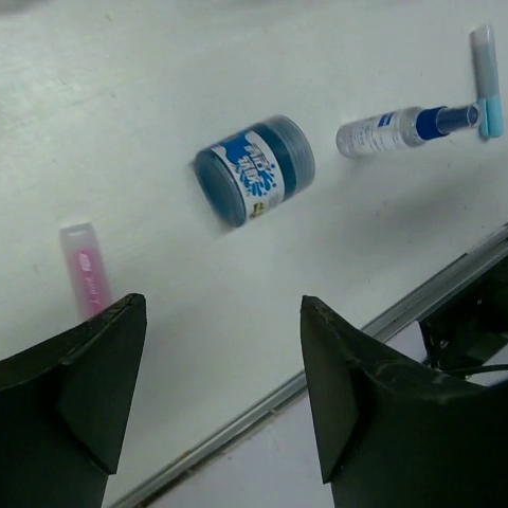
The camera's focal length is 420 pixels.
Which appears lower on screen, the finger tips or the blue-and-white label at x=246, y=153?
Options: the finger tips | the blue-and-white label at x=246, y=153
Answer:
the finger tips
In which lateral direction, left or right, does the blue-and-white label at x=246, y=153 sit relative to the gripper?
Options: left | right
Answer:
right
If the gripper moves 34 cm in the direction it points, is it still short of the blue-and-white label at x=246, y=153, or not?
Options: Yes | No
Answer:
No
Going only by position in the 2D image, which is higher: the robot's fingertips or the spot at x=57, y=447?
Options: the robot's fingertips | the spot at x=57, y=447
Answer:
the robot's fingertips
